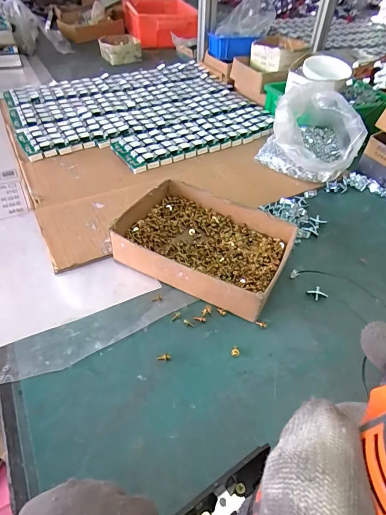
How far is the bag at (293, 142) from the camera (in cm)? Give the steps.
Opposite edges: (333, 90), (296, 179)
Physical size ≈ 17.3 cm
Size in the image = √((333 − 296)² + (179 − 90)²) = 96 px
Focal length ≈ 340 px
Depth = focal length × physical size / size in the image = 340 × 17.3 / 96 = 61.3 cm
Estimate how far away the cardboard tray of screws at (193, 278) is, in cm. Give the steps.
Opposite edges: (123, 212), (277, 280)
Physical size ≈ 22.4 cm
Size in the image = √((277 − 123)² + (280 − 212)²) = 168 px
Depth = focal length × physical size / size in the image = 340 × 22.4 / 168 = 45.3 cm
